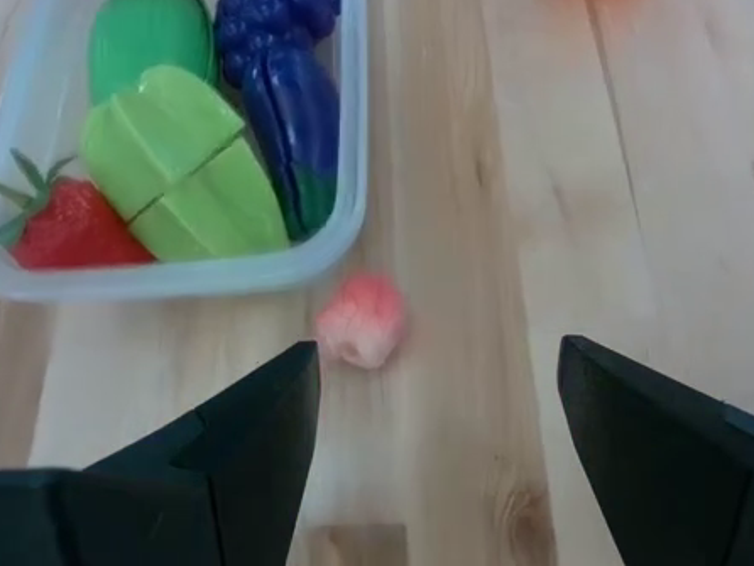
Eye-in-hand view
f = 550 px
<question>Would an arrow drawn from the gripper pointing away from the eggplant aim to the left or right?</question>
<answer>right</answer>
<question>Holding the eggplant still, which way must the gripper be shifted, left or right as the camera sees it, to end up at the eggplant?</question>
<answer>left</answer>
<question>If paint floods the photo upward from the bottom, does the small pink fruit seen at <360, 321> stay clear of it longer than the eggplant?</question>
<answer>no</answer>
